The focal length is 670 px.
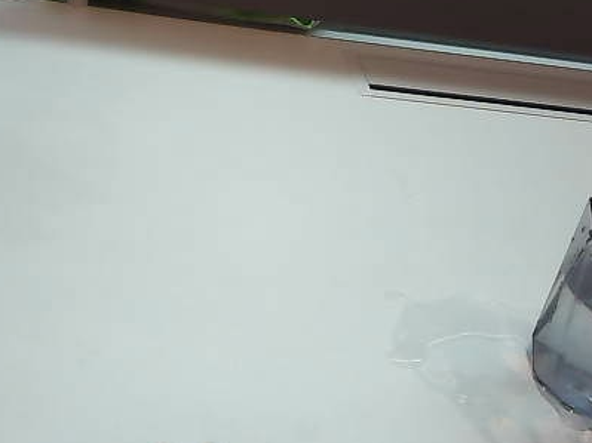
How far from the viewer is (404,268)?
45.4 cm

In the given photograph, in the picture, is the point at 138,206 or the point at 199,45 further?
the point at 199,45

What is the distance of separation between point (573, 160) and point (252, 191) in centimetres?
31.9

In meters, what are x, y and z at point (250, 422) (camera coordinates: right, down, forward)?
(-0.023, 0.098, 0.330)

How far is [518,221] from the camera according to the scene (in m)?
0.53

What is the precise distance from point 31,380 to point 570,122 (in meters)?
0.59

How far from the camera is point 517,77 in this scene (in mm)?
789

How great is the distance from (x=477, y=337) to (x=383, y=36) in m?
0.51

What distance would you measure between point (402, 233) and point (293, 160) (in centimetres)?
11.4

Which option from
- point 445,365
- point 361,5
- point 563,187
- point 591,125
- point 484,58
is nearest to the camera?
point 445,365

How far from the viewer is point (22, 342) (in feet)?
1.13

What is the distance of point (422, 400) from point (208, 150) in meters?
0.27

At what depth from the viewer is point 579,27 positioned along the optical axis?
0.81 m

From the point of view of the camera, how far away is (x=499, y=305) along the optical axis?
0.44 m

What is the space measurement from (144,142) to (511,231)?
0.29m

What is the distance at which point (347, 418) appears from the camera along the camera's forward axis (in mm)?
344

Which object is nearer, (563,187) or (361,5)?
(563,187)

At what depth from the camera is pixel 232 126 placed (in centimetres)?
57.9

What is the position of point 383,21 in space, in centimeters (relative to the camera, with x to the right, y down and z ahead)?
(10.1, -23.2, 78.3)

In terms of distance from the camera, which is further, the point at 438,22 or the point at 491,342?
the point at 438,22

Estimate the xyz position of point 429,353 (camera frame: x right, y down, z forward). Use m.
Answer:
(0.076, 0.075, 0.393)

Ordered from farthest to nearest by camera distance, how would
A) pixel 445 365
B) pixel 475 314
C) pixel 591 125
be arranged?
pixel 591 125 > pixel 475 314 > pixel 445 365

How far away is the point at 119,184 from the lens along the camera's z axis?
476 mm
